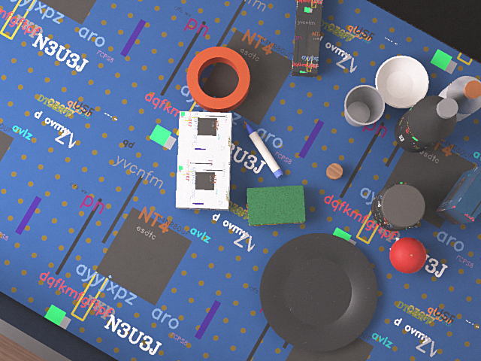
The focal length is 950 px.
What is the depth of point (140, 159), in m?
1.771
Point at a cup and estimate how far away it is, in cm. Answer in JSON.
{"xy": [364, 105], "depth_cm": 177.1}
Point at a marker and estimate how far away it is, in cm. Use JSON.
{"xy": [264, 151], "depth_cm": 175.5}
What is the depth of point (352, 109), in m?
1.771
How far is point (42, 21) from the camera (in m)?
1.793
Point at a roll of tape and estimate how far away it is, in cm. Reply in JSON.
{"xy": [211, 59], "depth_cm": 174.3}
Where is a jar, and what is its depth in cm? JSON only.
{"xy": [398, 207], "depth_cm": 163.9}
